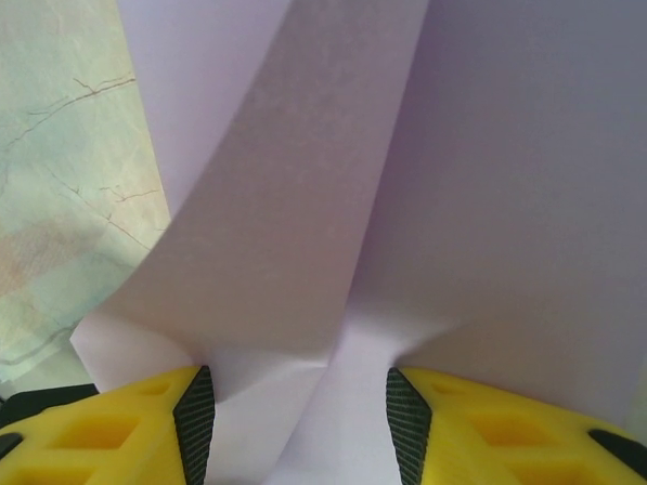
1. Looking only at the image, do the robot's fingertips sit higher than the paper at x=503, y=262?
no
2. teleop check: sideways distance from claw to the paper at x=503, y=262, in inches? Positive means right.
1.2
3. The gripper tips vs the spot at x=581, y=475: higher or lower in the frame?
higher
